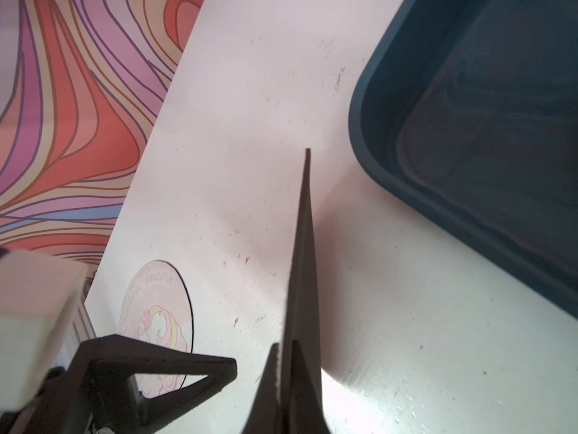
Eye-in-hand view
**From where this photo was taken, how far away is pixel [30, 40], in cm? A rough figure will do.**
approximately 32 cm

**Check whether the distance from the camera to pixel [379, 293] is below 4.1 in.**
nope

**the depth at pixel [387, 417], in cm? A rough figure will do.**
approximately 18 cm

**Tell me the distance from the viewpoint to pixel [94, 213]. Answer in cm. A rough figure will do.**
approximately 46 cm

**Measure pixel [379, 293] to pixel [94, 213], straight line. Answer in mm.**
approximately 520 mm

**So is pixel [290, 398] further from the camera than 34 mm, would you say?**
yep

